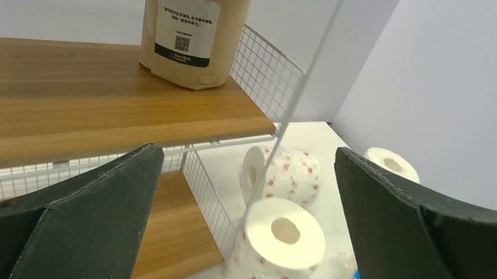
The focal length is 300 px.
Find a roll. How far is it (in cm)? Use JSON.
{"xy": [279, 241], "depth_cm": 37.2}
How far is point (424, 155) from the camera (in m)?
0.701
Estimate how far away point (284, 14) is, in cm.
62.5
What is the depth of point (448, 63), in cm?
65.4
